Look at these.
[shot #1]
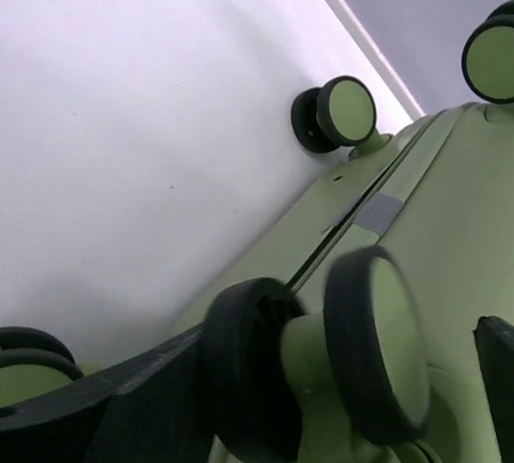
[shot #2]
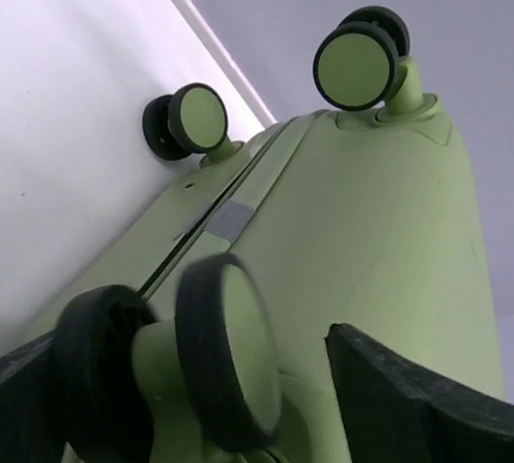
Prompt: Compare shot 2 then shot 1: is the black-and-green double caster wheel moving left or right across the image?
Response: right

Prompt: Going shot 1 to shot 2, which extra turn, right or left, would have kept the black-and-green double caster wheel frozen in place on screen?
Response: left

